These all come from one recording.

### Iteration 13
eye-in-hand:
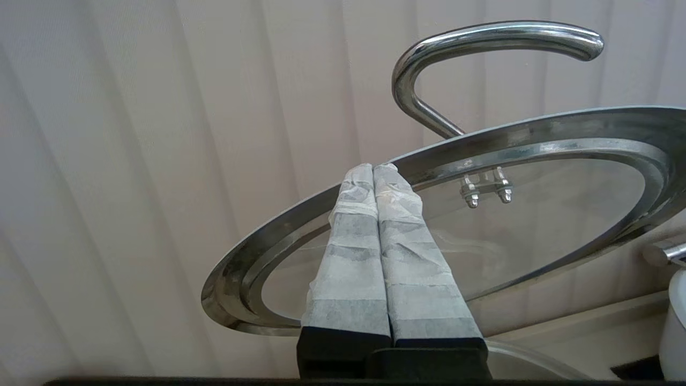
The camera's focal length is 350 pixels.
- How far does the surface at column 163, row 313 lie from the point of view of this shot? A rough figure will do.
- 423 millimeters
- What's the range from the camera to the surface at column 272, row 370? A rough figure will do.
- 483 millimeters
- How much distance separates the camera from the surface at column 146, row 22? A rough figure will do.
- 311 millimeters

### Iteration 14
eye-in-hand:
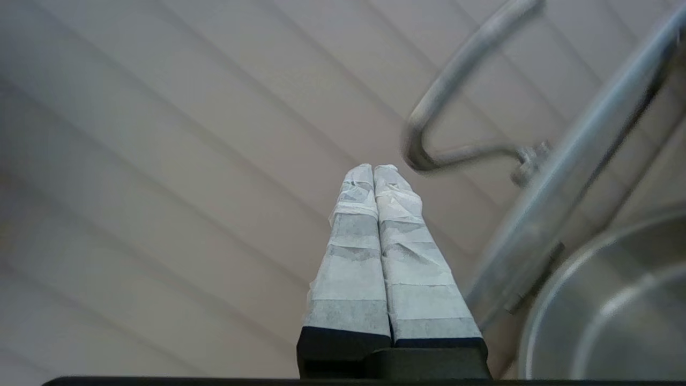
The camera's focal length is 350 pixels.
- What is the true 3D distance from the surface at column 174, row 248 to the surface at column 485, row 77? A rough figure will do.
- 428 millimeters
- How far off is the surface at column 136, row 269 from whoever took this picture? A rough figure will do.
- 384 millimeters

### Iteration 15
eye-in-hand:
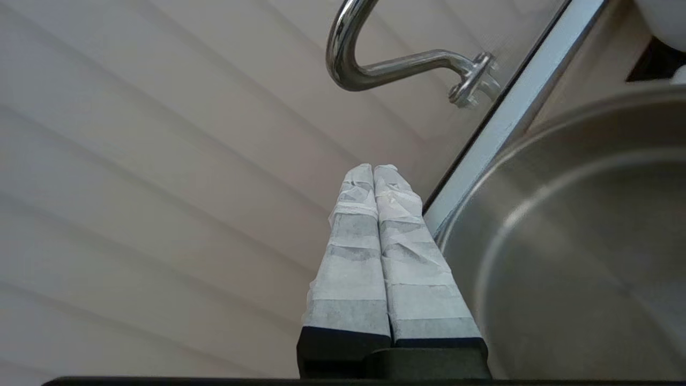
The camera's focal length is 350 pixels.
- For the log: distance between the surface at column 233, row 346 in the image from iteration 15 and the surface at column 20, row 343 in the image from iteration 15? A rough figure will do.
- 220 millimeters

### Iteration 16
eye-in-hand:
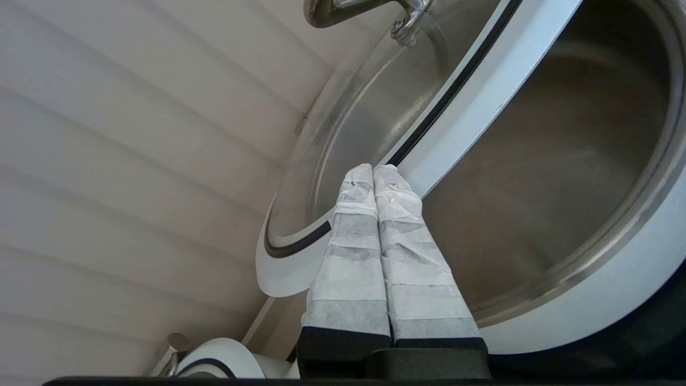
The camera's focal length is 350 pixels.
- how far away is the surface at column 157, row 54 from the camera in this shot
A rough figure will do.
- 390 millimeters
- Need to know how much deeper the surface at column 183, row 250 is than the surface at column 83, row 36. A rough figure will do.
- 113 millimeters
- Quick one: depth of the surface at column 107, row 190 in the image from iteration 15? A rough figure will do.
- 365 millimeters
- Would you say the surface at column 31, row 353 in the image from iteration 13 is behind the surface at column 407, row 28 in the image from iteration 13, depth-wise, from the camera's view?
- yes

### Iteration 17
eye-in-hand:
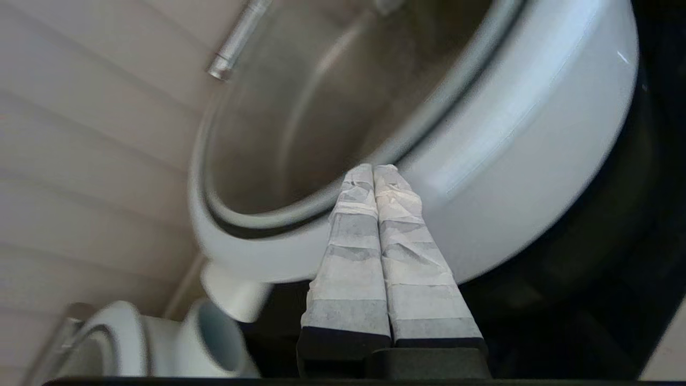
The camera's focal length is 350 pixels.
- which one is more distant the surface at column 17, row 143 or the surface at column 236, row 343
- the surface at column 17, row 143

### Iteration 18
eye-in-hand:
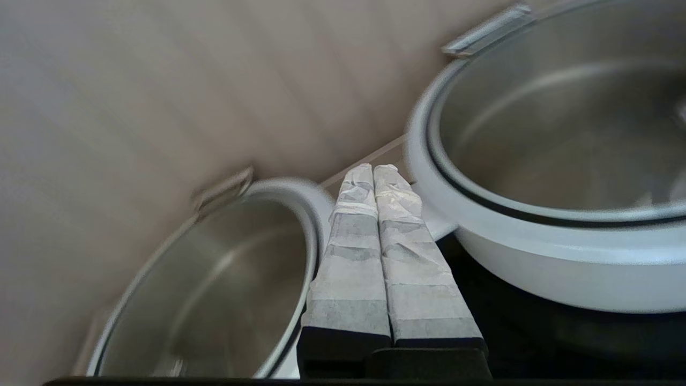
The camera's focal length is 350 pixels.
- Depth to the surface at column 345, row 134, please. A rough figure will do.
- 536 millimeters
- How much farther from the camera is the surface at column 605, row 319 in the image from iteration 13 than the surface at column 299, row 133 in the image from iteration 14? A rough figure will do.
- 87 millimeters
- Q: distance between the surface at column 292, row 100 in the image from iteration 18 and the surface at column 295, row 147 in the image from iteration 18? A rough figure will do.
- 75 millimeters
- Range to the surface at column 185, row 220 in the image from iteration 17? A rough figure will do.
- 477 millimeters
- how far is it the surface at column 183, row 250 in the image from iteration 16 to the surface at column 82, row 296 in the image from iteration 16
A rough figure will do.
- 124 millimeters
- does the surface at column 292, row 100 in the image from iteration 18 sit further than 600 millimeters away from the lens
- no
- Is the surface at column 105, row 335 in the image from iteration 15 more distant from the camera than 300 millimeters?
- yes
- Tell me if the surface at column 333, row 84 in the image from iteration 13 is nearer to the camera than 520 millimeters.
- yes
